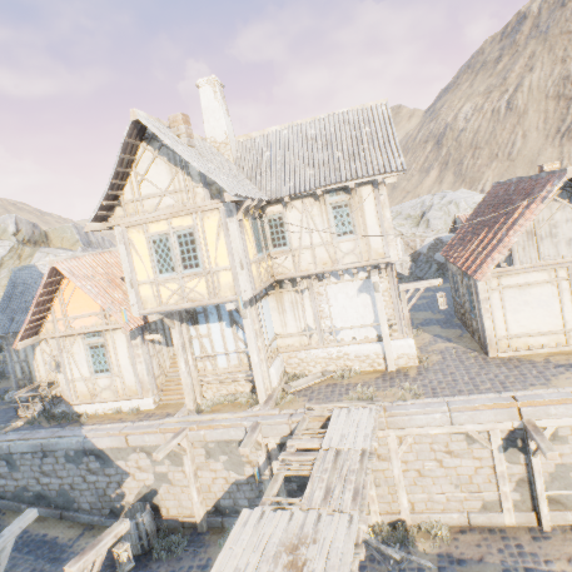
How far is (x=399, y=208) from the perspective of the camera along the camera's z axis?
38045mm

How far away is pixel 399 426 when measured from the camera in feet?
39.3

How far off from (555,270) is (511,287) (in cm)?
145

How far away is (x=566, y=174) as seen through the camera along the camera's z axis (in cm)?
1215

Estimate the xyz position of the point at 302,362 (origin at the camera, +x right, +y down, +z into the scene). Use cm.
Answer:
(61, 289, 1608)

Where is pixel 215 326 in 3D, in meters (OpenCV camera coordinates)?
(-2.62, 1.40, 15.07)

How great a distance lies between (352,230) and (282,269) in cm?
299

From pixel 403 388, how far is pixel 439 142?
7222cm

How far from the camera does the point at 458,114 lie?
73.1m

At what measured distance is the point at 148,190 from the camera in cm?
1228

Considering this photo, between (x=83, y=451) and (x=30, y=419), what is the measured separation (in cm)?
414

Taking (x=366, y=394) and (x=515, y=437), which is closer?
(x=515, y=437)

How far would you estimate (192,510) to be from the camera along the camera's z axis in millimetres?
14151

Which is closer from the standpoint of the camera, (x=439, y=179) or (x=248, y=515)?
(x=248, y=515)

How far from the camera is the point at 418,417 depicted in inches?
465

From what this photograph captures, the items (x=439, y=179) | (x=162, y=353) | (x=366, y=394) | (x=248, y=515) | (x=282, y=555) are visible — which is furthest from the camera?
(x=439, y=179)

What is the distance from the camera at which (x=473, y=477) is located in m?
11.9

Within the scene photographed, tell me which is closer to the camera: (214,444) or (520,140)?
(214,444)

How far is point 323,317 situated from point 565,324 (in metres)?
8.20

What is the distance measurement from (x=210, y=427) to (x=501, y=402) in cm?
863

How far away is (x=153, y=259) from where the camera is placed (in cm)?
1273

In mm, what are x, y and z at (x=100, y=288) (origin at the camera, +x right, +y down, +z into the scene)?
(-7006, 20, 15092)

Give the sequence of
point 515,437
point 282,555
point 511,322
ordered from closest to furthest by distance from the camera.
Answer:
point 282,555, point 515,437, point 511,322
